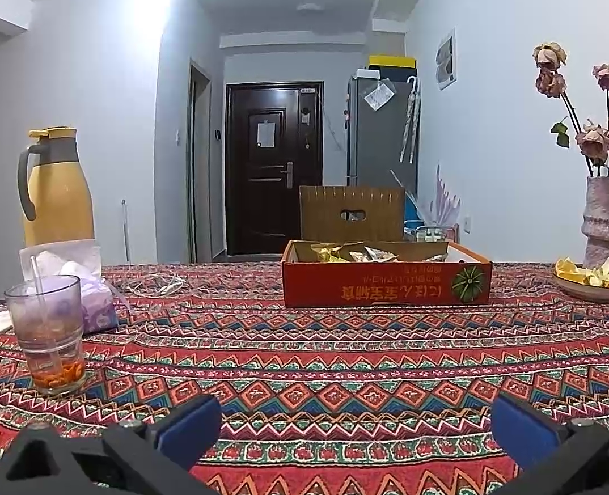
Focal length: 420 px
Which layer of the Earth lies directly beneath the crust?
The mantle
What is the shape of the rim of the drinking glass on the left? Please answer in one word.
Round
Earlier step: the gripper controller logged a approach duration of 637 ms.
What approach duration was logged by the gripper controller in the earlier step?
637 ms
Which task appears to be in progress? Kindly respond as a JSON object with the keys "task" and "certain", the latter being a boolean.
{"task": "possibly handling items on a table, with the gripper open and nothing visibly held", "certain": false}
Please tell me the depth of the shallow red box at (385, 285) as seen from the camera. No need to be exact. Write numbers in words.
sixty-two centimetres
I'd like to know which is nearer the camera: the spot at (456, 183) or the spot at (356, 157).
the spot at (456, 183)
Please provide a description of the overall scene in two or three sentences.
A table covered with a brightly patterned, mainly red cloth stands in a white-walled room, with an open cardboard box, a yellow jug, a drinking glass and a vase of flowers on it. A dark door and a tall grey appliance resembling a refrigerator are visible in the background. Parts of a gripper with blue pads appear at the bottom of the view.
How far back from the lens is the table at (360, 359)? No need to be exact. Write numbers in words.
forty-four centimetres
